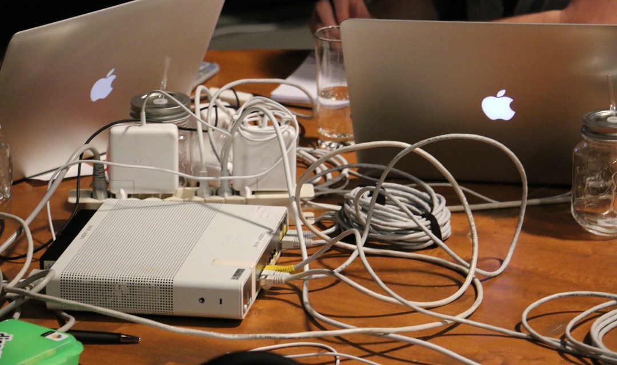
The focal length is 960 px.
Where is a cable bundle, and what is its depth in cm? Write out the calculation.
Location: (398, 215)
Edges: (342, 207), (448, 222)
Size in pixels = √((448 - 342)² + (222 - 207)²) = 107 px
Real size ≈ 12.0 cm
Distance from the camera = focal length · real size / size in pixels = 960 · 12.0 / 107 = 107.7 cm
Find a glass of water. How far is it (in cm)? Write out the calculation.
Location: (332, 91)
Edges: (327, 27), (336, 147)
Size in pixels = √((336 - 327)² + (147 - 27)²) = 120 px
Real size ≈ 16.9 cm
Distance from the camera = focal length · real size / size in pixels = 960 · 16.9 / 120 = 135.2 cm
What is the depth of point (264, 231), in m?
1.02
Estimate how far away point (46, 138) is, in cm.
118.4
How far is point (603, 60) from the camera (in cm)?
108.4
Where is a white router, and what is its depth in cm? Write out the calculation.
Location: (170, 258)
Edges: (53, 269), (279, 247)
Size in pixels = √((279 - 53)² + (269 - 247)²) = 227 px
Real size ≈ 23.0 cm
Distance from the camera = focal length · real size / size in pixels = 960 · 23.0 / 227 = 97.3 cm
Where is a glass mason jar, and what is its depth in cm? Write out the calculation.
Location: (176, 117)
Edges: (146, 93), (194, 183)
Size in pixels = √((194 - 146)² + (183 - 93)²) = 102 px
Real size ≈ 11.9 cm
Distance from the camera = focal length · real size / size in pixels = 960 · 11.9 / 102 = 112.0 cm
